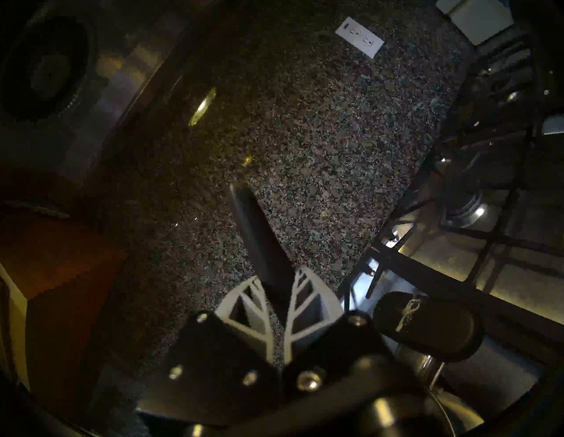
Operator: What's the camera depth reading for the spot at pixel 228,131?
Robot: 46.0 cm.
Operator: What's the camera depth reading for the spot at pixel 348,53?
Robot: 46.3 cm.
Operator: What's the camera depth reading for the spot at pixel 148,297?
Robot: 48.0 cm.
